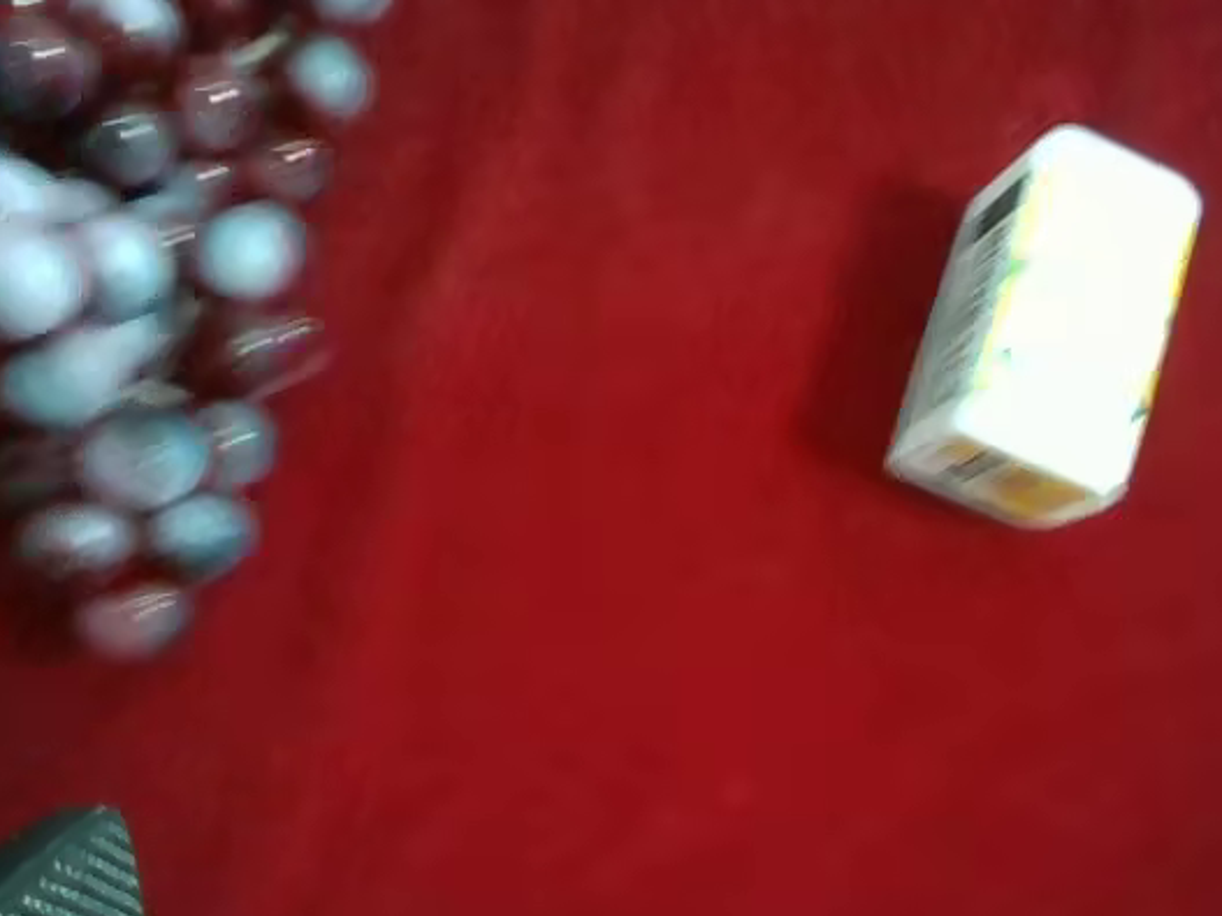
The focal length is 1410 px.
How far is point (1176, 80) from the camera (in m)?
0.390
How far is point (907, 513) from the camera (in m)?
0.344
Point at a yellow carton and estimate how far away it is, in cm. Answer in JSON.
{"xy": [1060, 288], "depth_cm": 31.3}
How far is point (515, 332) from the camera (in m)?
0.322
